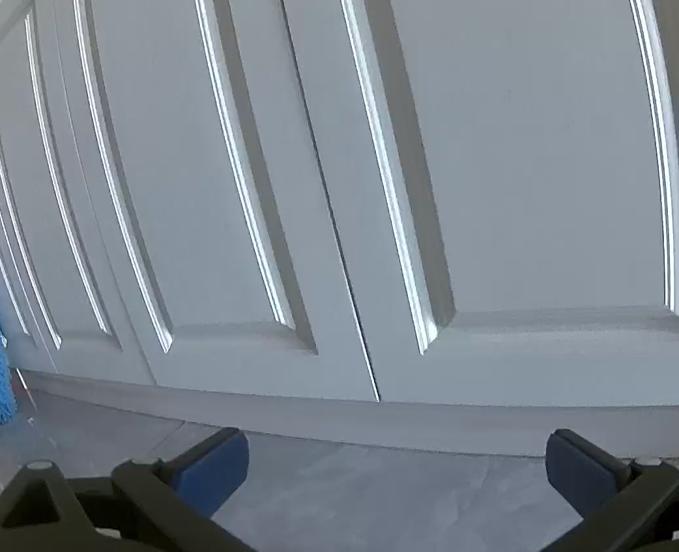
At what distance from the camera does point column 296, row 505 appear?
19.7 in.

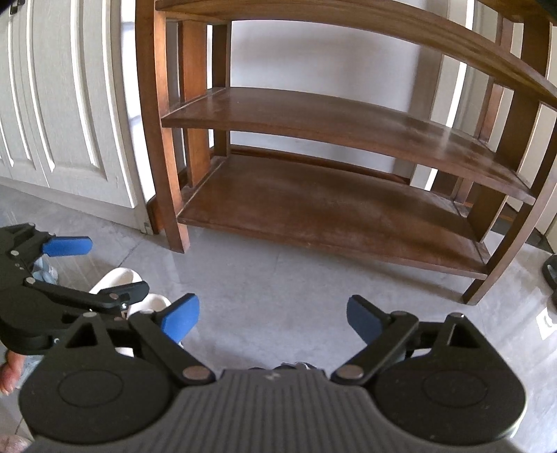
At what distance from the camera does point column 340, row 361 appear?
14.3 in.

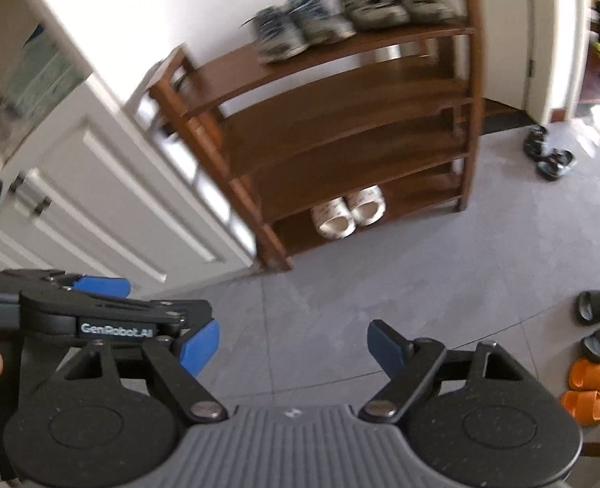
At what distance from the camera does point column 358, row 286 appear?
35.5 in.

